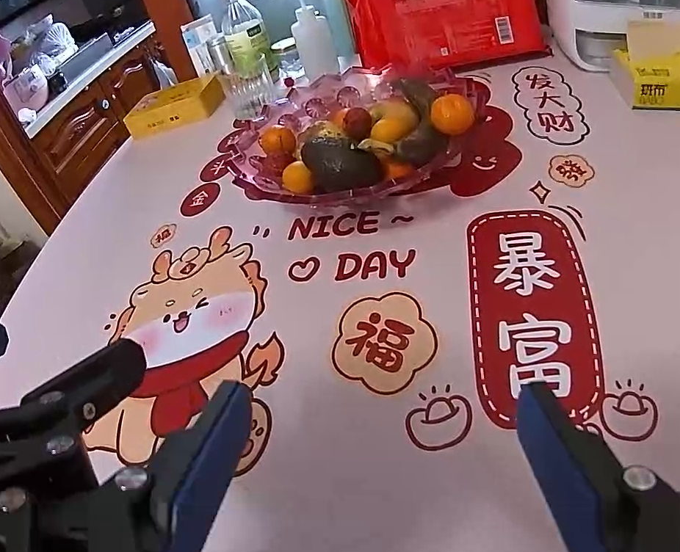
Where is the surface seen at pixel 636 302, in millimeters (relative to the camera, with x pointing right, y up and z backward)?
(229, -22, -294)

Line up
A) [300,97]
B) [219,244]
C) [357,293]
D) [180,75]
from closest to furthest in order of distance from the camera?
[357,293] < [219,244] < [300,97] < [180,75]

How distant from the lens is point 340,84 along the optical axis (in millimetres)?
541

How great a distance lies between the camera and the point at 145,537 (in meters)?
0.067

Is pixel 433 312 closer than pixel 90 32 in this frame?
Yes

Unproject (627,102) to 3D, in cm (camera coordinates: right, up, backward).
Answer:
(37.0, 22.8, -46.5)

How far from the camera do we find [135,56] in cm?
170.1

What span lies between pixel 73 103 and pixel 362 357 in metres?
1.638

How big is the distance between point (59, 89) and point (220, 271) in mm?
1482

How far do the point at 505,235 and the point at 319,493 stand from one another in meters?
0.263

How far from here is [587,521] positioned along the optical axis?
66 millimetres

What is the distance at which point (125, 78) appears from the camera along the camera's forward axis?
1.656 m

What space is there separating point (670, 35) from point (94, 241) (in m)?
0.839

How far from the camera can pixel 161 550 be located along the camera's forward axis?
0.065 meters

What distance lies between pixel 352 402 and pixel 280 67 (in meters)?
0.640

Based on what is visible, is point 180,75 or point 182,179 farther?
point 180,75

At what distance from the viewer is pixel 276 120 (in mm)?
520

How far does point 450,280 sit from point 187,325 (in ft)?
0.799

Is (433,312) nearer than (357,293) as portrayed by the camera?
Yes

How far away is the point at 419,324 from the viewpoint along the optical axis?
1.120ft

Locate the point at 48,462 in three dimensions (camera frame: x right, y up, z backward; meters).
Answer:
(-0.070, -0.044, -0.083)

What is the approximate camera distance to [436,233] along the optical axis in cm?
40.1

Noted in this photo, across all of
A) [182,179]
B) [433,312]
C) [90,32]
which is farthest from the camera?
[90,32]
